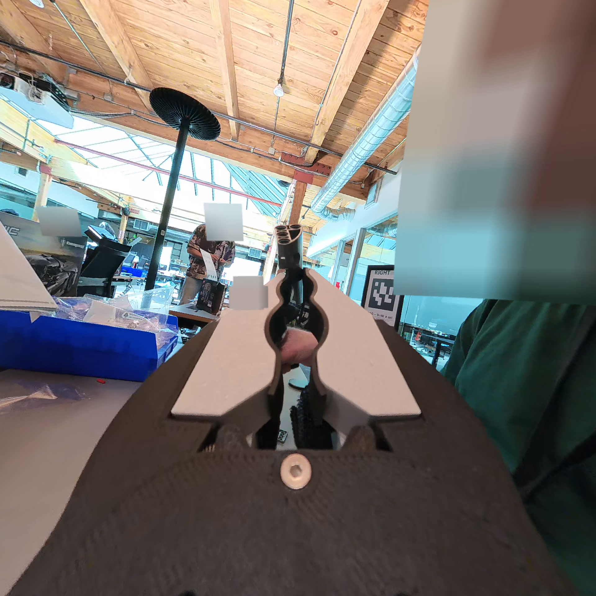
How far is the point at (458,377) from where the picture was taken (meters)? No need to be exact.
0.34
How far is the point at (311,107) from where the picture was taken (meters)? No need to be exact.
3.37
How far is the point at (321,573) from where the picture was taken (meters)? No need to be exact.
0.04
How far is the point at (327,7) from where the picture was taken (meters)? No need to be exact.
2.17
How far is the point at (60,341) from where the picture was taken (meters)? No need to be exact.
0.44
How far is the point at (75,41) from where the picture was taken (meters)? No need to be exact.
3.15
